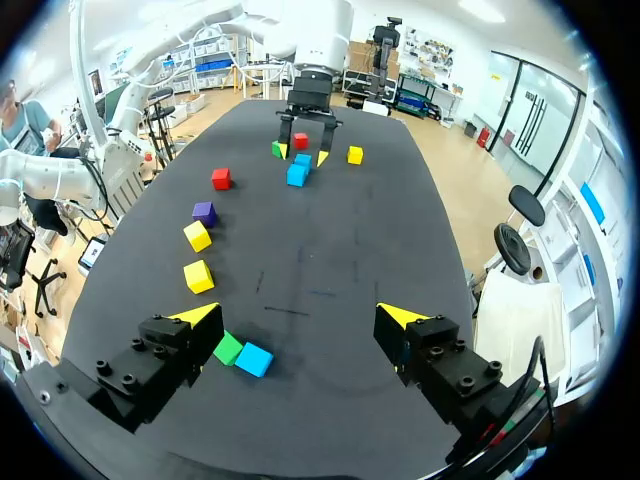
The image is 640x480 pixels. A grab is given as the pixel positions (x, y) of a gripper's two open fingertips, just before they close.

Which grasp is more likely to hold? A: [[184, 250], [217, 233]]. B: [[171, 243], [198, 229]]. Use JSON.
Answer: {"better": "A", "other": "finger_hits_object"}

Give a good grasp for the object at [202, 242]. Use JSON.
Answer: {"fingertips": [[186, 248], [213, 232]]}

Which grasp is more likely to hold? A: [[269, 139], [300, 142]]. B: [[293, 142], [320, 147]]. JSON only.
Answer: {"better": "A", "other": "misses"}

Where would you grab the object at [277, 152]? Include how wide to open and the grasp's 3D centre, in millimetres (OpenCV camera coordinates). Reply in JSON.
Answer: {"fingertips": [[275, 136], [293, 145]], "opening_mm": 59, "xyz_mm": [-47, -195, 419]}

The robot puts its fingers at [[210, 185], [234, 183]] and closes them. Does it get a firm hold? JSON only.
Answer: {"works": true}

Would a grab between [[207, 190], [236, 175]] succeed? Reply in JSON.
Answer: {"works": true}

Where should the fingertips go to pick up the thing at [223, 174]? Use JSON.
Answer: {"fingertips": [[210, 184], [235, 181]]}

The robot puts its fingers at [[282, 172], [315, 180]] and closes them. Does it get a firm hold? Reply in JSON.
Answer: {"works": true}

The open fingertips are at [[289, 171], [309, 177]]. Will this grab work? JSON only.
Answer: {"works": true}

